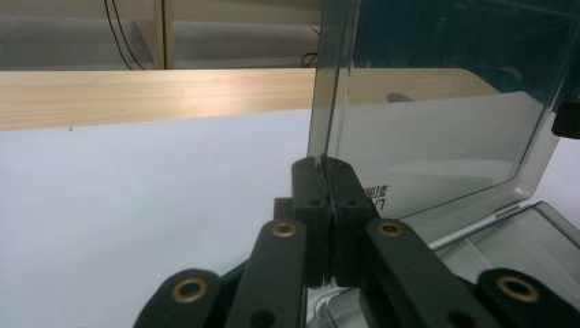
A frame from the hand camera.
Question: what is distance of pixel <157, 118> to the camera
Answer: approx. 256 mm

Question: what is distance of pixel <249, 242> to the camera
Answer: approx. 175 mm

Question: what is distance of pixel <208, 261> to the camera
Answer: approx. 161 mm

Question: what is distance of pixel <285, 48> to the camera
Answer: approx. 1867 mm

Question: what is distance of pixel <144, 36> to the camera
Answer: approx. 1329 mm

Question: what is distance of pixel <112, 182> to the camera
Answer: approx. 177 mm

